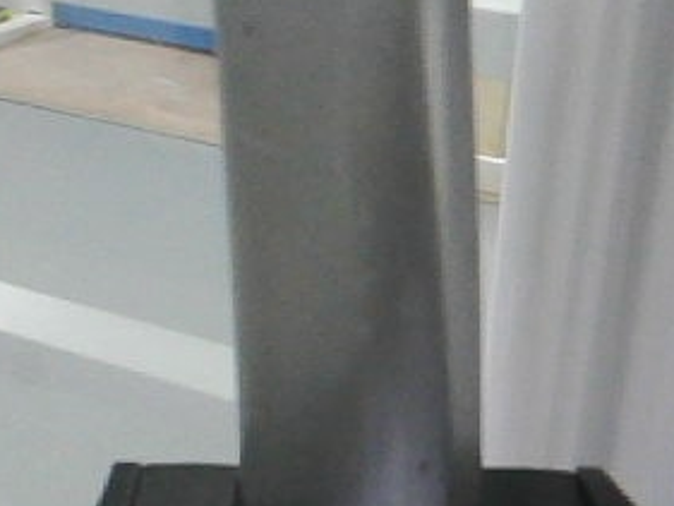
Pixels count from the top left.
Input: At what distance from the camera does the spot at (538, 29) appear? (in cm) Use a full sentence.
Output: Along the camera's viewing axis, the spot at (538, 29) is 21.2 centimeters out.
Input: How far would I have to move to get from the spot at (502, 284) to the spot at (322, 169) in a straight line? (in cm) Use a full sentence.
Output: The estimated distance from the spot at (322, 169) to the spot at (502, 284) is 15.1 centimeters.
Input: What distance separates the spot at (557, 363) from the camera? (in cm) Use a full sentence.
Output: The photo places the spot at (557, 363) at a depth of 23.8 centimeters.
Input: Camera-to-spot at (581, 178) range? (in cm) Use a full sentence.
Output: Relative to the camera, the spot at (581, 178) sits at a depth of 21.9 centimeters.
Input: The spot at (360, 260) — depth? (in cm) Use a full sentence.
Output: The spot at (360, 260) has a depth from the camera of 8.9 centimeters.
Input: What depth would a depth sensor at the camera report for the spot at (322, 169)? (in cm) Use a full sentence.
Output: The photo places the spot at (322, 169) at a depth of 8.7 centimeters.
